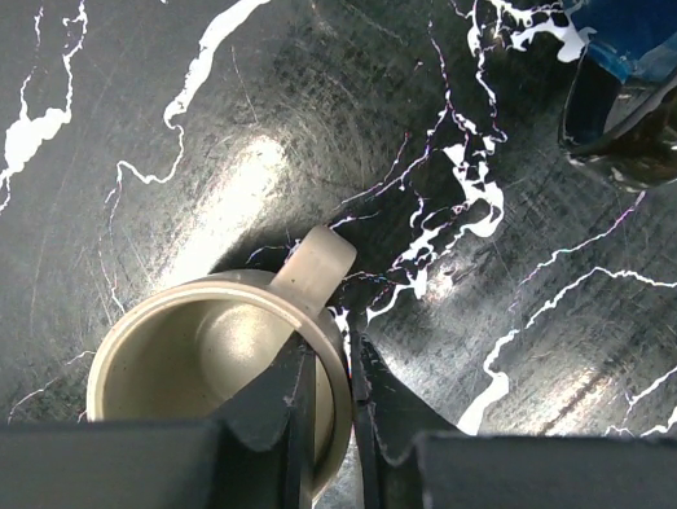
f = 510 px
* **foreground pick, point (312, 238) vs point (432, 327):** Point (312, 238).
* **lens-to-point (343, 73) distance:** 6.1 inches.
* **point (8, 185) to point (343, 73) straight line:** 4.6 inches.
* **camera-to-point (8, 185) distance:** 6.7 inches.
* **point (198, 165) range from camera:** 6.5 inches.
* **point (17, 30) observed depth:** 6.3 inches.
